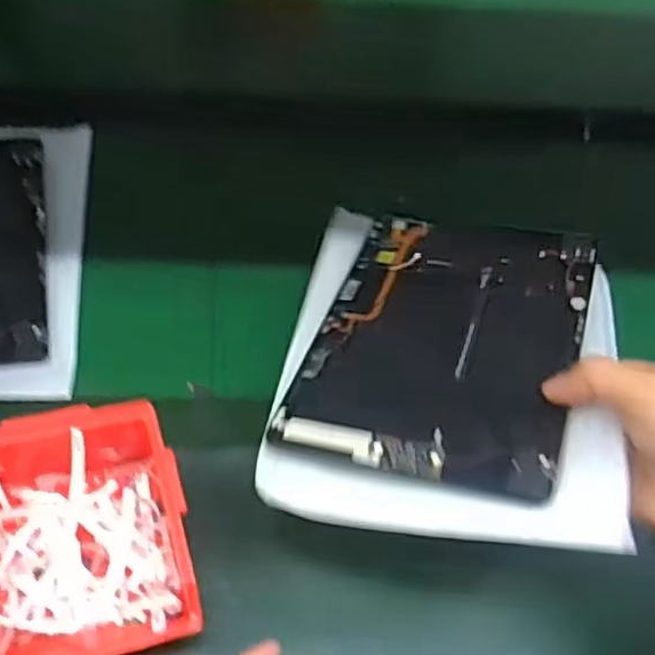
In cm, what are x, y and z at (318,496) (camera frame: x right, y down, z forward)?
(-0.5, 9.0, 36.9)

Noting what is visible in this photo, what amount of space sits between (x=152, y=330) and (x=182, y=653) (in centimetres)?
23.7

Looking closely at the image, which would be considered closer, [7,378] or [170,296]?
[7,378]

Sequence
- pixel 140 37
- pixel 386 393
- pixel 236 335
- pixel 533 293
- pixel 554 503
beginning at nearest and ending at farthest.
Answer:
pixel 554 503 < pixel 386 393 < pixel 533 293 < pixel 236 335 < pixel 140 37

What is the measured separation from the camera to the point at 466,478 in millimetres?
364

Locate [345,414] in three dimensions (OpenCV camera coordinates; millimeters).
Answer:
(10, 52, 411)

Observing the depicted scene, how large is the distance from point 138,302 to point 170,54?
0.573m

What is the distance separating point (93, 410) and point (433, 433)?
194 millimetres

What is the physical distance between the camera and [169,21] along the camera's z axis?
100.8cm

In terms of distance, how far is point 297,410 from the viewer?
1.353 feet

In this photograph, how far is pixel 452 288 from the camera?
48.4 cm

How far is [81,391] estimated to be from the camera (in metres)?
0.501

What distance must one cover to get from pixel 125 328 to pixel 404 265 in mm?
208

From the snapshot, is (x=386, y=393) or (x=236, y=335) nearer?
(x=386, y=393)

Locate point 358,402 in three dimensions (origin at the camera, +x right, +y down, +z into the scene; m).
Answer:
(0.018, 0.046, 0.417)

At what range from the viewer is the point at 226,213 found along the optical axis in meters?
0.646

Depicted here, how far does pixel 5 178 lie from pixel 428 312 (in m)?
0.375

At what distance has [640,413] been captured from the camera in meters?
0.364

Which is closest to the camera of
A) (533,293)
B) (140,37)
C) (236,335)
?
(533,293)

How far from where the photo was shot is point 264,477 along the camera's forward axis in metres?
0.378

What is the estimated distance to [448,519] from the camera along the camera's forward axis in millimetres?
353

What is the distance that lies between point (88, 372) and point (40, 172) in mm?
206

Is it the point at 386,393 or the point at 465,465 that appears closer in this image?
the point at 465,465
